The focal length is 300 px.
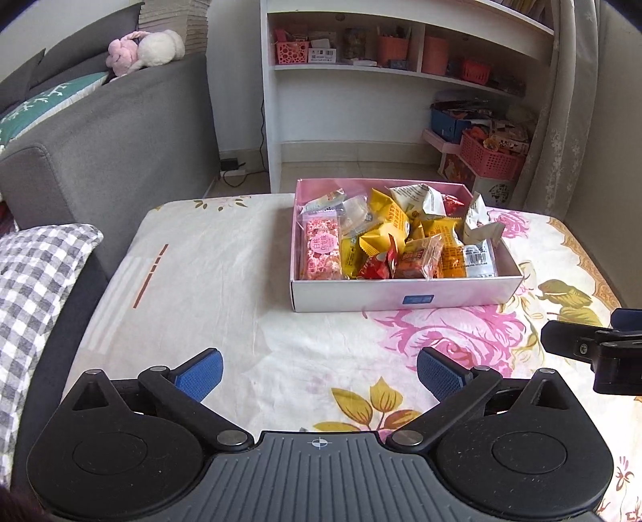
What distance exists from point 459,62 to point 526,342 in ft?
3.524

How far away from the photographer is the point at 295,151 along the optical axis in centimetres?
119.3

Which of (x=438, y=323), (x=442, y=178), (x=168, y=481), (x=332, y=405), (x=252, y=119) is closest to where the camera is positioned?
(x=168, y=481)

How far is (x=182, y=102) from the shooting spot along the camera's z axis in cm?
66.6

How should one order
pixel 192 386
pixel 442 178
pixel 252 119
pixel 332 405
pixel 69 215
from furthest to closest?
pixel 442 178 → pixel 252 119 → pixel 69 215 → pixel 332 405 → pixel 192 386

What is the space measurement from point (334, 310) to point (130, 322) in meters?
0.229

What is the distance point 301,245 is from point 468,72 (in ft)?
3.328

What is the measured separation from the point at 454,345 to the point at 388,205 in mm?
175

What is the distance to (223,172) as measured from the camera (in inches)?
43.90

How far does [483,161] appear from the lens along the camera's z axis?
84.4cm

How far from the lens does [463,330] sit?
284 millimetres

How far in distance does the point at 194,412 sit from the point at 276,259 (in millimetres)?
294

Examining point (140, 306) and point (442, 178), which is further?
point (442, 178)

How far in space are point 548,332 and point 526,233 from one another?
14.48 inches

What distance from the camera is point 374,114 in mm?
1092

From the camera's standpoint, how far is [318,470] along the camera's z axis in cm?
4.8

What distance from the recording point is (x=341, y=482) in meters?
0.045

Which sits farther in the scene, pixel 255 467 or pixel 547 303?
pixel 547 303

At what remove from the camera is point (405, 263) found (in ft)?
0.929

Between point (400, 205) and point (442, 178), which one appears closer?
point (400, 205)

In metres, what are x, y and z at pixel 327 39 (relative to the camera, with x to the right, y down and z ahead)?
(0.019, -0.786, 0.758)

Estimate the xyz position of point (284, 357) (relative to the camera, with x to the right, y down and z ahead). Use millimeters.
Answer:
(-34, 73, 269)

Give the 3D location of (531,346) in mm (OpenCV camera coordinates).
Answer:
(233, 76, 266)
